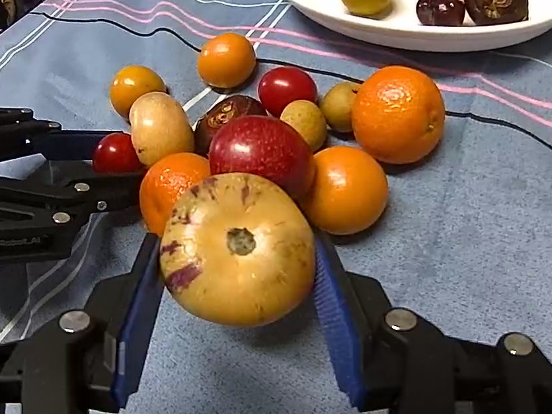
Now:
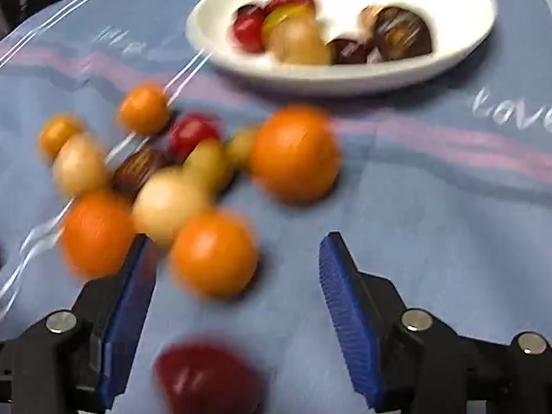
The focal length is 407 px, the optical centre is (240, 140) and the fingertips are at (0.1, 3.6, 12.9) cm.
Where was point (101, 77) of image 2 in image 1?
[171, 26]
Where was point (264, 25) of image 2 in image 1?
out of view
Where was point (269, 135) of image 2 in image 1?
[373, 89]
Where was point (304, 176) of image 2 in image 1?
[412, 134]
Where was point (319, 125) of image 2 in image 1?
[427, 82]
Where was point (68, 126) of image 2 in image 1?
[144, 72]
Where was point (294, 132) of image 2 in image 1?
[402, 87]
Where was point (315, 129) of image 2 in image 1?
[424, 85]
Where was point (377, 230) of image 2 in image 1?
[481, 197]
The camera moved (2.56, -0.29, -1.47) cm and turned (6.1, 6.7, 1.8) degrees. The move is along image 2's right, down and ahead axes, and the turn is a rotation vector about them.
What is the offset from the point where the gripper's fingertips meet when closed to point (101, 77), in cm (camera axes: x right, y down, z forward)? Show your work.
Match in image 1: (171, 26)
Lens distortion: too large to triangulate
Depth ≈ 33.9 cm
Right of the camera ≈ -12.2 cm
Down from the camera ≈ -5.6 cm
Offset = (right, down, depth) − fingertips = (-12.2, -5.6, 33.9) − (0.1, 3.6, 12.9) = (-12.3, -9.2, 21.0) cm
Between the fingers? no
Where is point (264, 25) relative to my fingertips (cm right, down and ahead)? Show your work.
Match in image 1: out of view, so can't triangulate
Depth ≈ 29.6 cm
Right of the camera ≈ 1.8 cm
Down from the camera ≈ -8.6 cm
Offset = (right, down, depth) − fingertips = (1.8, -8.6, 29.6) − (0.1, 3.6, 12.9) = (1.7, -12.2, 16.7) cm
Between the fingers? no
